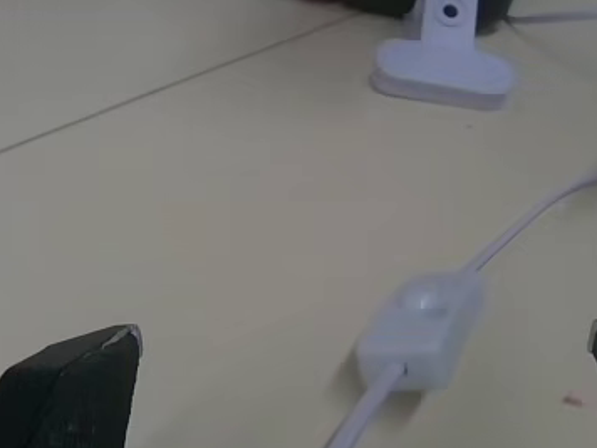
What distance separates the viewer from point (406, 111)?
341 millimetres

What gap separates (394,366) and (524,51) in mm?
311

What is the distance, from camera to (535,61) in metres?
0.41

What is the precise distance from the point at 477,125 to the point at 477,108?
0.02 metres

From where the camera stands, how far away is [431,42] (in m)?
0.35

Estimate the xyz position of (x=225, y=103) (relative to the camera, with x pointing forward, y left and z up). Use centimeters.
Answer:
(32.2, 3.4, 5.7)

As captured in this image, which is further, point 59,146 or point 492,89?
point 492,89

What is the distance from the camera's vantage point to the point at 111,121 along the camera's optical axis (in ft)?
0.97

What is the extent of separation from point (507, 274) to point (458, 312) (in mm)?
54

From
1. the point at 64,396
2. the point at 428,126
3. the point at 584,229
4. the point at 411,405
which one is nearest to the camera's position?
the point at 64,396

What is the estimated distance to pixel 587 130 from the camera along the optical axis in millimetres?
346

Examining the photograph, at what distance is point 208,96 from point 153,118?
3.5 cm

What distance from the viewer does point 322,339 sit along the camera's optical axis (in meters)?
0.20

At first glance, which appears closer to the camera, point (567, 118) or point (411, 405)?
point (411, 405)

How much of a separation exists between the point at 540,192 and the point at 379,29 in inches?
7.00

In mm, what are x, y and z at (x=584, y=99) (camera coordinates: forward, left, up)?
(375, -161, 70)

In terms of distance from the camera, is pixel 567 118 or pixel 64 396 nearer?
pixel 64 396

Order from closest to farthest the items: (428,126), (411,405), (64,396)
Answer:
(64,396), (411,405), (428,126)

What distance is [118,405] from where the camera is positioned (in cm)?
9.2

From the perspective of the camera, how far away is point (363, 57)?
0.39m

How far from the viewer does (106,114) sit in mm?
299

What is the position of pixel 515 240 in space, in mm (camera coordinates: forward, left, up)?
(255, -84, -7)

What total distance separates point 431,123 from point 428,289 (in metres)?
0.15
